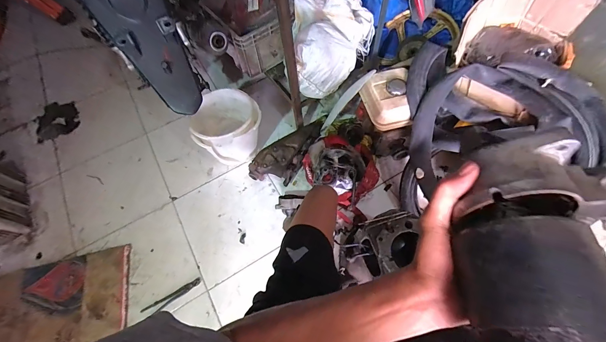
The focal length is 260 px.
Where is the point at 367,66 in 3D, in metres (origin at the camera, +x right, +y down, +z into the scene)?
(0.279, -0.450, 1.136)

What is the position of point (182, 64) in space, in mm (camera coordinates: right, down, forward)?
(-315, -278, 686)

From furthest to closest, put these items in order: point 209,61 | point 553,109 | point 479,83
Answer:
point 209,61 → point 479,83 → point 553,109

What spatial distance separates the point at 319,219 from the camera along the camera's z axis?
685mm

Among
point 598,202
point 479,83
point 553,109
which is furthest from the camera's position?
point 479,83

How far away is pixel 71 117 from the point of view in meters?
1.222

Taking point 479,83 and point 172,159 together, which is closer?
point 479,83

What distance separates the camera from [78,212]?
104.9 cm

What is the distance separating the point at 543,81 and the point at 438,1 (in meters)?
0.583

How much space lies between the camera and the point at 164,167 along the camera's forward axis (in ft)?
3.809

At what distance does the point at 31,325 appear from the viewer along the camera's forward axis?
35.53 inches

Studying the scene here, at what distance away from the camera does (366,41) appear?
1.005m

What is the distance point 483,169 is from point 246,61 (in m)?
0.970

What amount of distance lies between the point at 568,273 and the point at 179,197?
1.163 meters

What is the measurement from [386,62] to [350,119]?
0.338 meters

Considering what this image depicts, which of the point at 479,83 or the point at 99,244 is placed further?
the point at 99,244

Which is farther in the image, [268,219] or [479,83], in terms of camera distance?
[268,219]

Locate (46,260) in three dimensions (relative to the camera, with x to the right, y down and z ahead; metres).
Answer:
(-1.002, 0.348, 1.027)

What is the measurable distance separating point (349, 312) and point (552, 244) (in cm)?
17.3

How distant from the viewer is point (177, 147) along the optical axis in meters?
1.179

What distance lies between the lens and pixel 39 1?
49.93 inches

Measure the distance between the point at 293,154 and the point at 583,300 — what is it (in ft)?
3.113

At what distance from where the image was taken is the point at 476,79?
84.7cm
